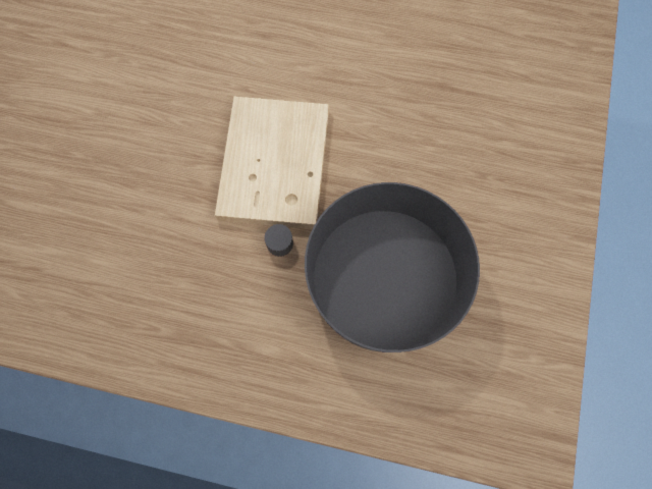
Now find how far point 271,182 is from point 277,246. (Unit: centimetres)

8.9

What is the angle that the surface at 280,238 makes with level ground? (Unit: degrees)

0

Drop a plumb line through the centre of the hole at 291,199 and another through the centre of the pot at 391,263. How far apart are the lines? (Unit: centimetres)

15.8

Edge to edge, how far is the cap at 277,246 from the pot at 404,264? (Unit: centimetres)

3.1

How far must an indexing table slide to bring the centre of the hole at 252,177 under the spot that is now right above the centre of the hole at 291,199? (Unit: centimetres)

6.0

